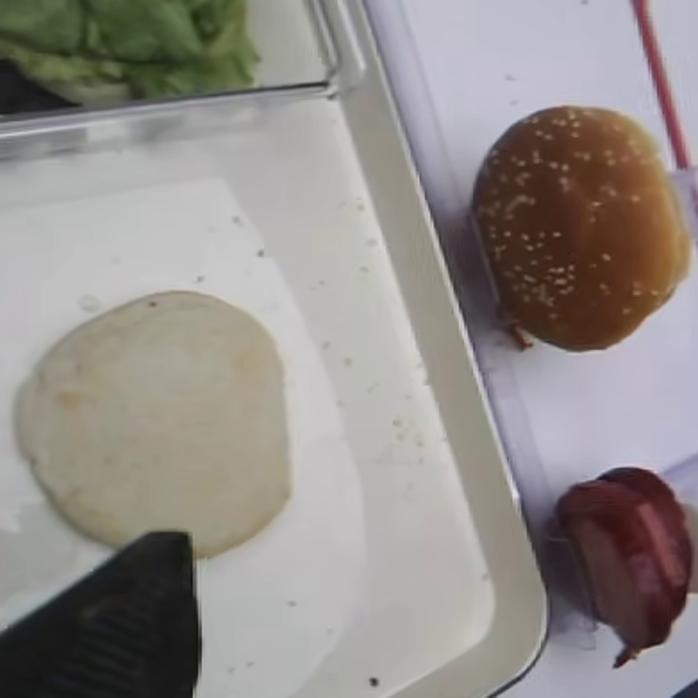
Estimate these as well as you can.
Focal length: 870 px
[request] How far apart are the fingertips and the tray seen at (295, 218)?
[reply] Around 23.8 cm
